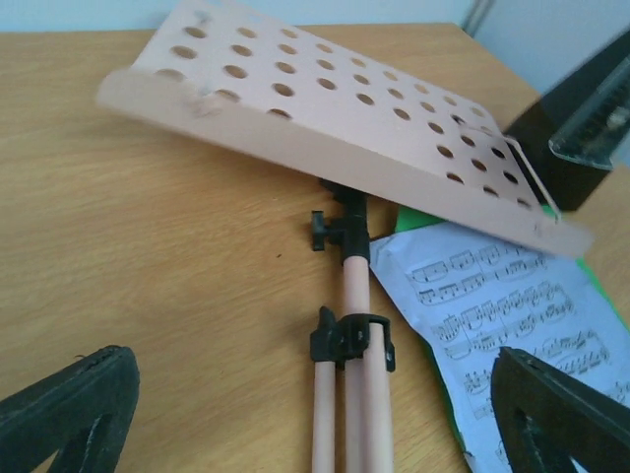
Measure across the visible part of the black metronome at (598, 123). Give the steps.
True size ≈ 9.9 cm
Endpoints: (563, 80), (624, 155)
Size in the image = √((624 - 563)² + (155 - 80)²) = 97 px
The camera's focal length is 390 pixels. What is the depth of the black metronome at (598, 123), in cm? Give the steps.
Depth = focal length × true size / size in the image = 390 × 9.9 / 97 = 39.8 cm
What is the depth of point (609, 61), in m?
0.35
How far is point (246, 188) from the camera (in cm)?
35.8
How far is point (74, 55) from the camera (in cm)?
41.3
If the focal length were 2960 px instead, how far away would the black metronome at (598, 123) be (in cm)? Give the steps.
Depth = focal length × true size / size in the image = 2960 × 9.9 / 97 = 302.1 cm
